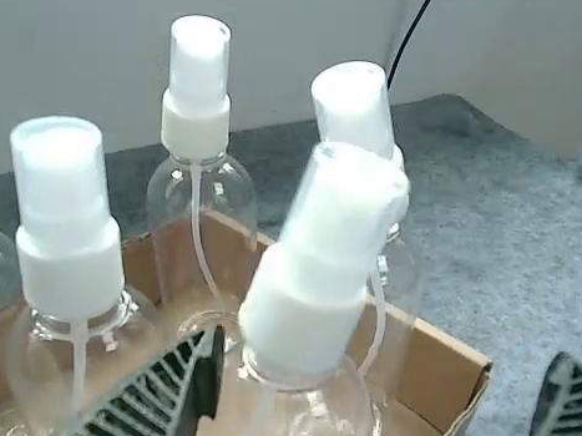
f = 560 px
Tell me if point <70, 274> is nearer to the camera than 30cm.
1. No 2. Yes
2

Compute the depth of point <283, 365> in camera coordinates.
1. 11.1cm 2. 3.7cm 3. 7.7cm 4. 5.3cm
1

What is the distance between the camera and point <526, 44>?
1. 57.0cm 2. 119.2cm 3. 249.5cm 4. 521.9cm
1

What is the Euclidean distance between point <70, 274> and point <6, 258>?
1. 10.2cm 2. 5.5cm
2

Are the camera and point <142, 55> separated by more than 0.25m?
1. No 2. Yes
2

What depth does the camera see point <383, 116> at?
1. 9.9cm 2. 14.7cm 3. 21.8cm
2

